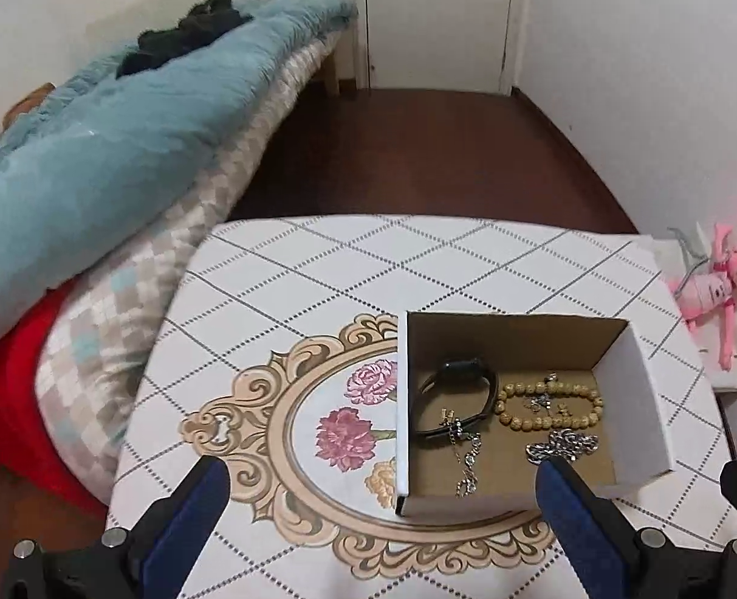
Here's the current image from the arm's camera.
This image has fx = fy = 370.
Operator: Depth reading at the spot at column 648, row 194 (cm)?
Robot: 90.4 cm.
Operator: Estimate, in the real 3D scene, the distance from the spot at column 546, row 464 to the spot at column 217, row 55. Measure in cm.
Robot: 85.1 cm.
Operator: Verify: the spot at column 172, row 123 has smaller depth from the camera than the spot at column 336, row 300. Answer yes or no.
Robot: No.
Operator: For the spot at column 204, row 103 and the spot at column 217, row 55, whose distance to the camera is larger?
Robot: The spot at column 217, row 55.
